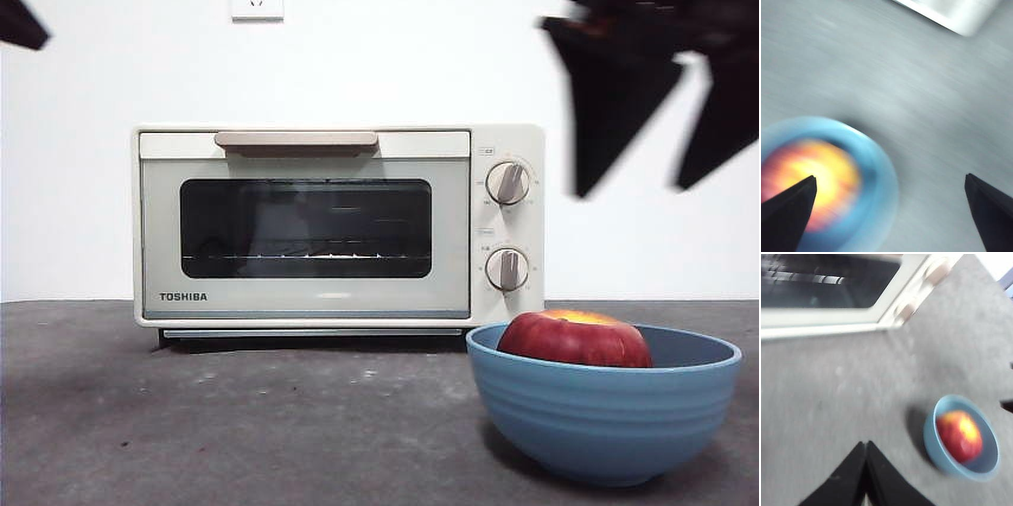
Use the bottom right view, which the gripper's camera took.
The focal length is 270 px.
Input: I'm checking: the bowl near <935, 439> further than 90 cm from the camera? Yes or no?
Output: No.
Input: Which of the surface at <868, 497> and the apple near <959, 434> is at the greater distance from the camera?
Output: The apple near <959, 434>.
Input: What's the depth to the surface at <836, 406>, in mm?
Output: About 383 mm.
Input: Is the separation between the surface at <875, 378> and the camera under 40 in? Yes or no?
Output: Yes.
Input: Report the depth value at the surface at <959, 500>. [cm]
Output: About 41.6 cm.
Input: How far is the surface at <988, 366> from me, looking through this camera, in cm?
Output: About 67.5 cm.
